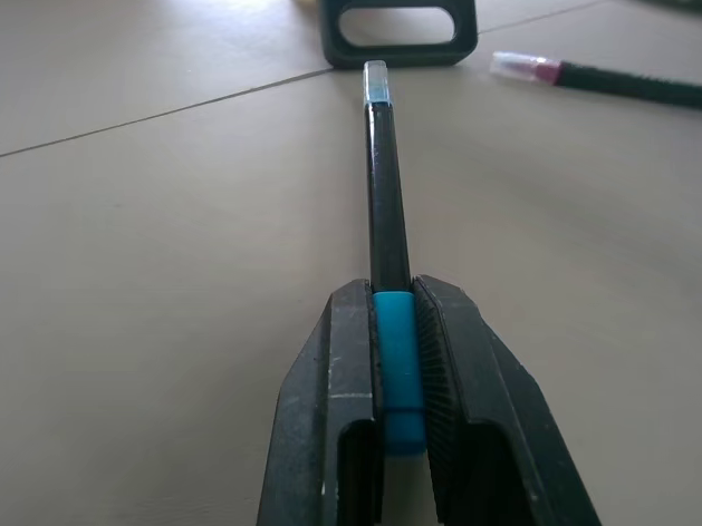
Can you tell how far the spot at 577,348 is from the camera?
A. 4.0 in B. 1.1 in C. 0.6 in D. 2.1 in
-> A
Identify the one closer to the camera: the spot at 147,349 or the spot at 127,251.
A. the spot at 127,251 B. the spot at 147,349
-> B
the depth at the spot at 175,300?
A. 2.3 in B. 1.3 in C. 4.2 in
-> C
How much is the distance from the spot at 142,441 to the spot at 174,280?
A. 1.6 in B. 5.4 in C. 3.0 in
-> A
